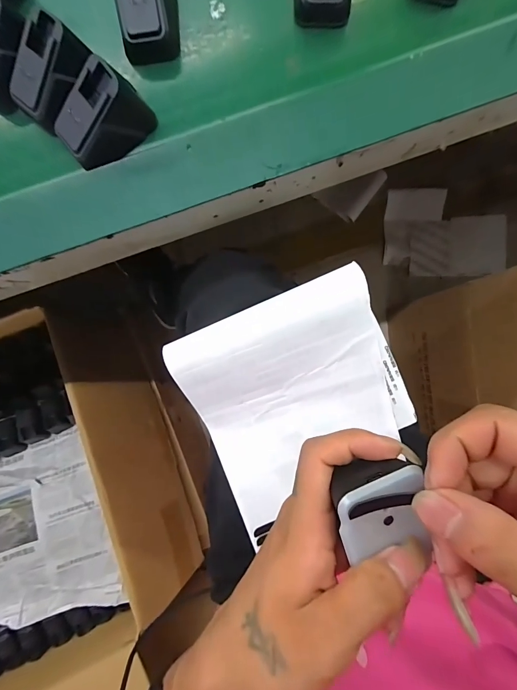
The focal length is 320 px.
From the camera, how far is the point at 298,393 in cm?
29.2

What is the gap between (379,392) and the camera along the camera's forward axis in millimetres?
292

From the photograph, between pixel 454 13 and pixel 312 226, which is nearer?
pixel 454 13

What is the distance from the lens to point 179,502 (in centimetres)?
66.1

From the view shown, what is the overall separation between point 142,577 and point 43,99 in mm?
657

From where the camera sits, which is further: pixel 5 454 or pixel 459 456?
pixel 5 454

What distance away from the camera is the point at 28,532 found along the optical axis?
1.935 feet

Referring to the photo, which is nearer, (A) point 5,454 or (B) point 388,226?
(A) point 5,454

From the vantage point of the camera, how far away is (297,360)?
0.276 metres

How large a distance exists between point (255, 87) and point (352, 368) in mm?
240

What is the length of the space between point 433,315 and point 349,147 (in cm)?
54.1

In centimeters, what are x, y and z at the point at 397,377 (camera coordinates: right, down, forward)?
(12.7, 2.9, 29.5)

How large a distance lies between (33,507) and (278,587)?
63.7 centimetres

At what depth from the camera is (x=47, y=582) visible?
58.4cm

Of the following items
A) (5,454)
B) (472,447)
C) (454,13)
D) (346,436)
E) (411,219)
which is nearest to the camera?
(472,447)

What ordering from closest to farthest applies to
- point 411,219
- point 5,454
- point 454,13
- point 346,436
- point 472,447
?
point 472,447, point 346,436, point 454,13, point 5,454, point 411,219

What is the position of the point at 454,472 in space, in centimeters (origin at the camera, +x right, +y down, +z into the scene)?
(8.2, 5.3, 13.5)

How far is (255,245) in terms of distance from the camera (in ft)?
3.148

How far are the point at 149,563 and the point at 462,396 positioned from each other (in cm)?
64.9

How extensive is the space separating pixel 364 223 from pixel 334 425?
0.821 m

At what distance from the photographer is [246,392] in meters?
0.285

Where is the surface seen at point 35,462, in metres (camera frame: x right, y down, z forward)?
(-0.418, 0.219, 0.606)

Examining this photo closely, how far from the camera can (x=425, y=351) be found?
0.743 m
